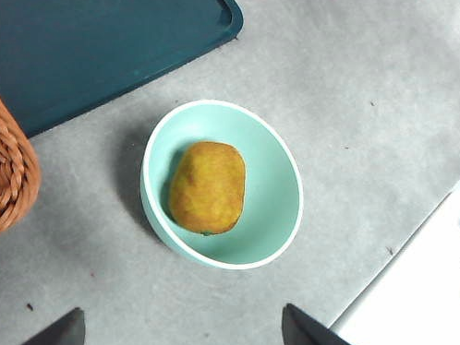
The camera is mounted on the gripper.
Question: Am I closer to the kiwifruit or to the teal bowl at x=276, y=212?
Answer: It would be the kiwifruit.

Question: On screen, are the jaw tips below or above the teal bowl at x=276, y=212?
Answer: The jaw tips appear below the teal bowl at x=276, y=212 in the image.

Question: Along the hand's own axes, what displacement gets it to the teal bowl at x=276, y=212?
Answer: Move 0.067 m right, 0.035 m down and 0.189 m forward.

